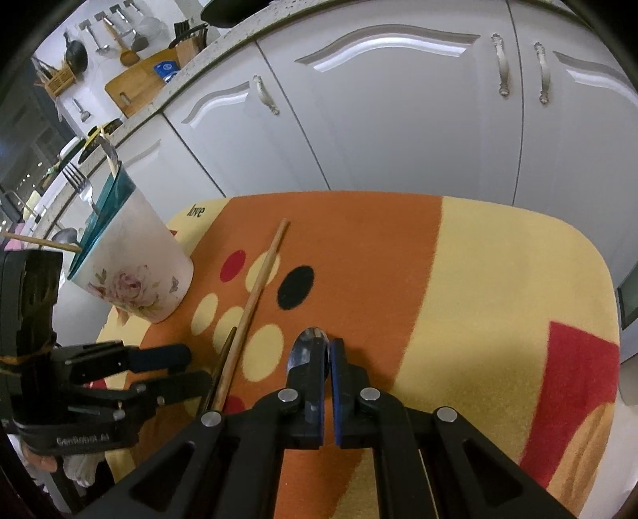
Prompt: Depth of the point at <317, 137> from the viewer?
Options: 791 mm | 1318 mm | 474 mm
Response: 474 mm

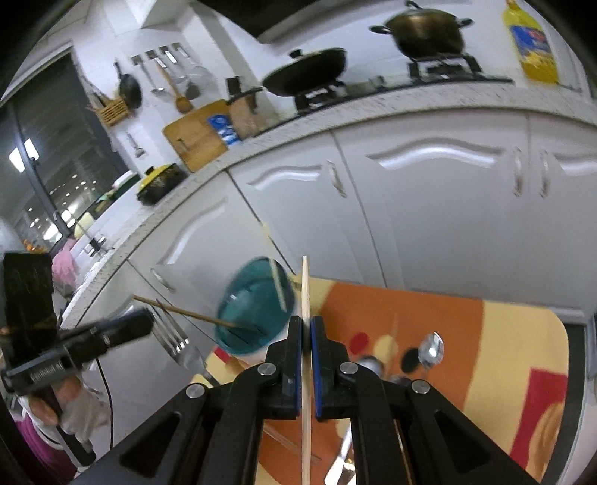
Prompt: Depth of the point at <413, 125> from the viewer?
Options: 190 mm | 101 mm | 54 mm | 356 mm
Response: 356 mm

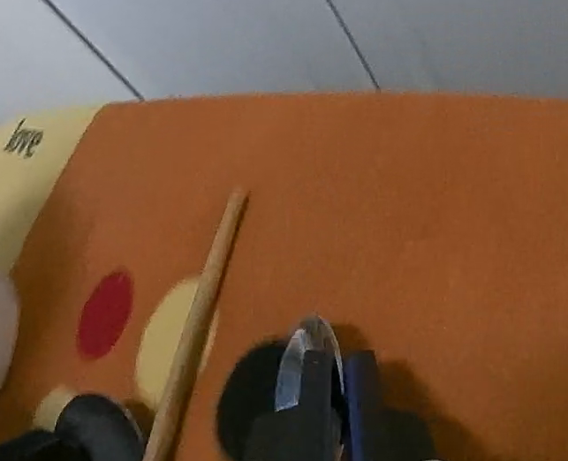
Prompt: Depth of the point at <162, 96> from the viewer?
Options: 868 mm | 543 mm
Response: 868 mm

